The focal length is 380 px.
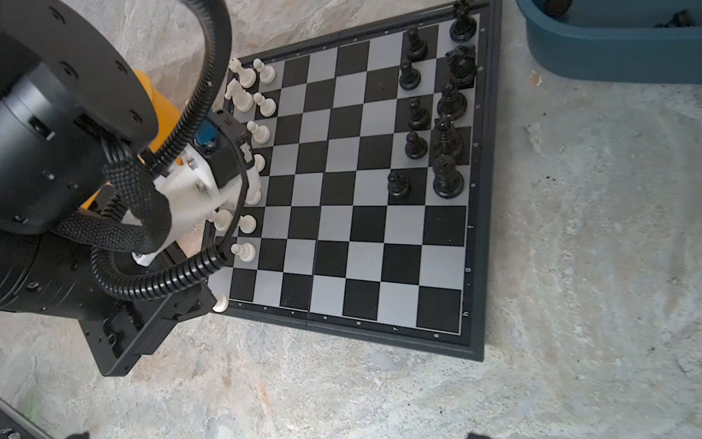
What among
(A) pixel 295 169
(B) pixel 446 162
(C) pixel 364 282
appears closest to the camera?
(B) pixel 446 162

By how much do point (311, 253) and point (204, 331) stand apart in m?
0.145

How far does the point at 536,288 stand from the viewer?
27.9 centimetres

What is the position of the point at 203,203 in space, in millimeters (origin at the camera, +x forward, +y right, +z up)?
(203, -86, 8)

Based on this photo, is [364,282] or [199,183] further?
[364,282]

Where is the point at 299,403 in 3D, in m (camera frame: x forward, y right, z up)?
(0.309, -0.045, -0.147)

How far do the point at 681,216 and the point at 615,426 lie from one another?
0.399 feet

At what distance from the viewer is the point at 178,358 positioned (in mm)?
358

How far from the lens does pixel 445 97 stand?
0.290 meters

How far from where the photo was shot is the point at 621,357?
25.8 centimetres

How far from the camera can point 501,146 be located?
30.9cm

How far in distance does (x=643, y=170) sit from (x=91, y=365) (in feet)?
1.771

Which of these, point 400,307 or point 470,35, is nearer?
point 400,307

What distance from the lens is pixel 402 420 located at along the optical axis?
282mm

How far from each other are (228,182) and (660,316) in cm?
26.3

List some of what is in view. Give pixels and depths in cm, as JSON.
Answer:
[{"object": "flat black-and-grey checked chessboard", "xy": [350, 230], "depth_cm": 30.7}, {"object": "marbled grey tabletop", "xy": [627, 288], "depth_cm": 26.6}, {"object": "dark teal plastic tray", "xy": [627, 50], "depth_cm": 24.9}]

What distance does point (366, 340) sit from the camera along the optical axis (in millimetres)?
304

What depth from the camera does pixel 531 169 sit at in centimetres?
29.9
